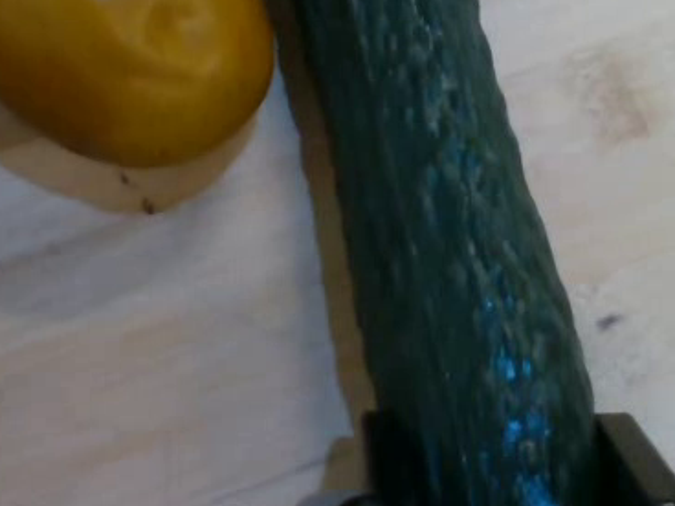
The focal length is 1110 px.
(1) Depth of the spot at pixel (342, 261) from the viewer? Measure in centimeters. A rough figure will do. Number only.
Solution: 23
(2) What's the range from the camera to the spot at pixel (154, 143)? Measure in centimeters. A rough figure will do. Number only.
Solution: 21
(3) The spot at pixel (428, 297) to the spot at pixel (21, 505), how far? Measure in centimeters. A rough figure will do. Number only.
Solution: 10
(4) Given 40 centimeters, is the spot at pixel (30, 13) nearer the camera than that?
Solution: yes
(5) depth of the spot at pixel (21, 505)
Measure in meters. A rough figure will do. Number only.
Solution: 0.22
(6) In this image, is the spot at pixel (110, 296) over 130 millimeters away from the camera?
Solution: yes
